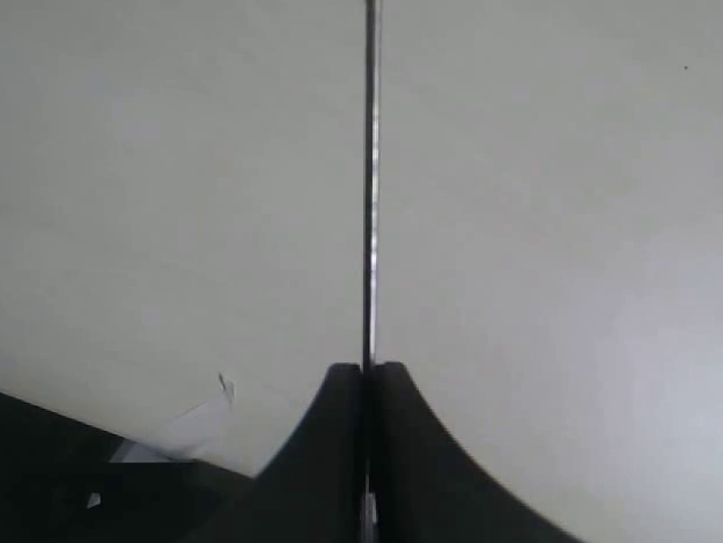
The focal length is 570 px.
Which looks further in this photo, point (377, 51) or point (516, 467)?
point (516, 467)

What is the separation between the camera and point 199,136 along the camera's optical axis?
24.7 centimetres

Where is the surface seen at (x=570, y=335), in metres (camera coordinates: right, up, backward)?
(0.103, -0.031, -0.285)

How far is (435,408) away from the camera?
0.279 meters

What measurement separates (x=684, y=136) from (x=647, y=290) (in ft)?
0.256

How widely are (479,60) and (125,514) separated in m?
0.260

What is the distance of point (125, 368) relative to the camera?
0.835ft

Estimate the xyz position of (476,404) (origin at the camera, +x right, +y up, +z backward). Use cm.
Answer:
(5.6, -6.5, -28.1)

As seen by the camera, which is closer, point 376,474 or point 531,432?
point 376,474

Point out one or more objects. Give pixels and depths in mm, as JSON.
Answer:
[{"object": "metal skewer", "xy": [371, 166], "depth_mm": 260}]

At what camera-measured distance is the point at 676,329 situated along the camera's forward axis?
11.54 inches

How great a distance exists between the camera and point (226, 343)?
0.852ft

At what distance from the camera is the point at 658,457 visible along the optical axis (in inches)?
11.82

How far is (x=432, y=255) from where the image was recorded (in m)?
0.269

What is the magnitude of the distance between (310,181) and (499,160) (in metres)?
0.090

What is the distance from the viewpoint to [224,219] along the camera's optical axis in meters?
0.253

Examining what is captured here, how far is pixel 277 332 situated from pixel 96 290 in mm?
80

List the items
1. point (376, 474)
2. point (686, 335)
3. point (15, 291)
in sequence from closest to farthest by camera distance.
point (376, 474)
point (15, 291)
point (686, 335)
